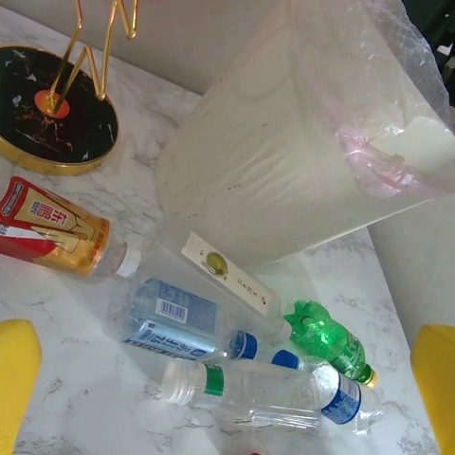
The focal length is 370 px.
> How is the blue label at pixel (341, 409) positioned relative to the gripper's fingertips? Answer with x, y, z in cm, where the camera axes are x right, y down, z forward.
(14.2, 19.0, 34.4)
> Position of the glossy green bottle w.r.t. the fingertips, camera axes x right, y down, z forward, in cm.
(12.3, 10.7, 37.4)
